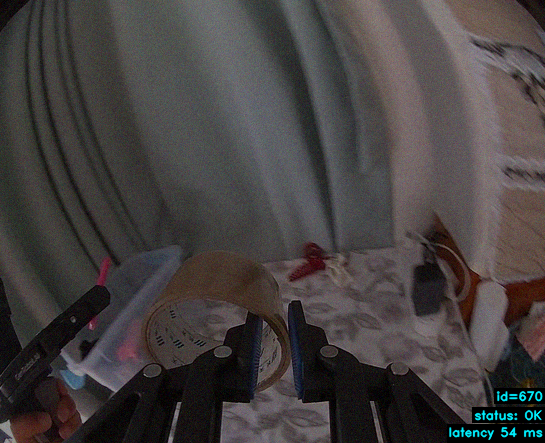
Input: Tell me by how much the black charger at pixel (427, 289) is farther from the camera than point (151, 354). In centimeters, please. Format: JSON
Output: {"estimate_cm": 16.4}
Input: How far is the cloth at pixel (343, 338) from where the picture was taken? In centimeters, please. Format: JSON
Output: {"estimate_cm": 32.0}
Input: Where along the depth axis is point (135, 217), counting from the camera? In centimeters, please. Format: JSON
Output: {"estimate_cm": 54.9}
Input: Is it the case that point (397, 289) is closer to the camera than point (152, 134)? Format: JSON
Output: {"estimate": true}
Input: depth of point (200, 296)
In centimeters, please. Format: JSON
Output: {"estimate_cm": 9.1}
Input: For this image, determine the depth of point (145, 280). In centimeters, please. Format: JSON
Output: {"estimate_cm": 51.5}
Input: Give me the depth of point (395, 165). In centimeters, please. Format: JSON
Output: {"estimate_cm": 40.1}
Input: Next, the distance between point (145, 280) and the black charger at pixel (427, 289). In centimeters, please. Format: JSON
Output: {"estimate_cm": 60.7}
